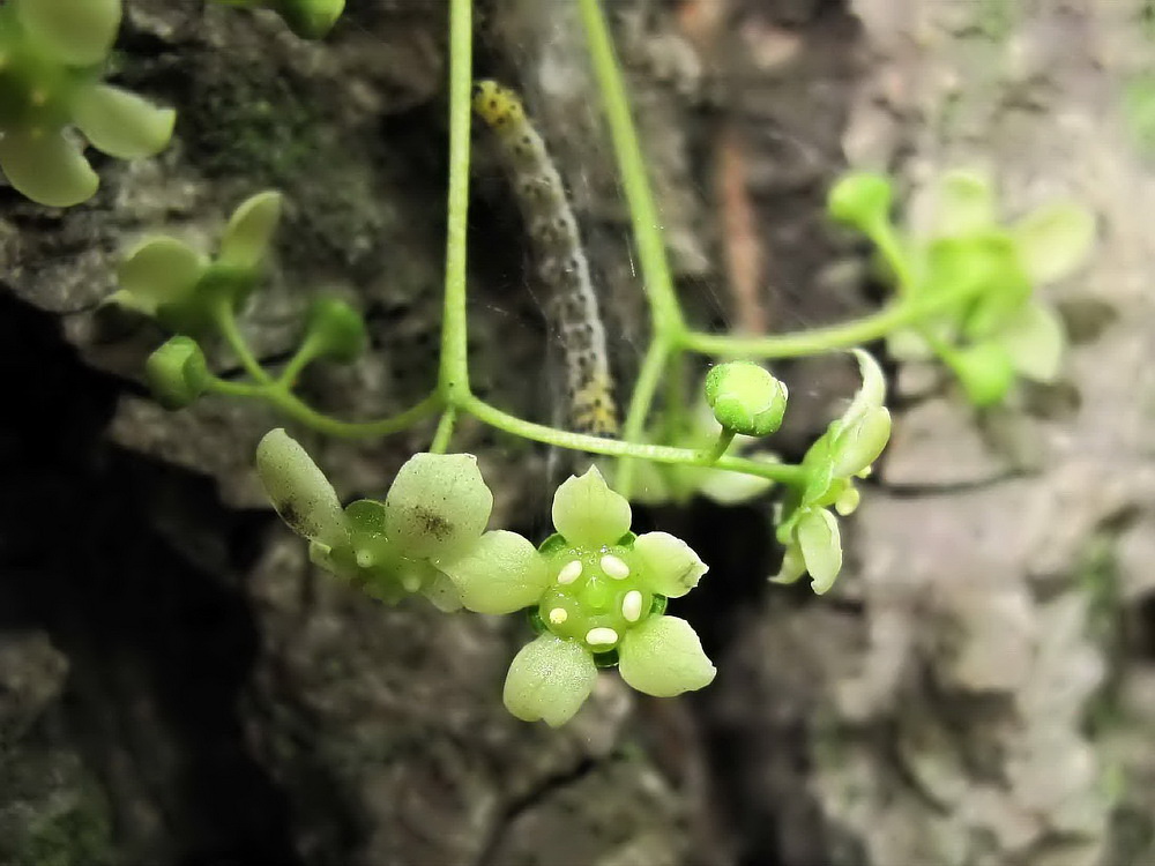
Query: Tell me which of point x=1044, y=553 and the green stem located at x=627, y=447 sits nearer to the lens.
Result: The green stem located at x=627, y=447
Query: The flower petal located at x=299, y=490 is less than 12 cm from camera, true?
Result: Yep
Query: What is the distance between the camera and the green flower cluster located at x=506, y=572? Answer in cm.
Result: 7 cm
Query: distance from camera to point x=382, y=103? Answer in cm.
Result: 9 cm
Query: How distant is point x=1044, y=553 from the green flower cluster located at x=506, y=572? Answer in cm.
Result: 5 cm
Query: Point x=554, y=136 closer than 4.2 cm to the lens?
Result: Nope
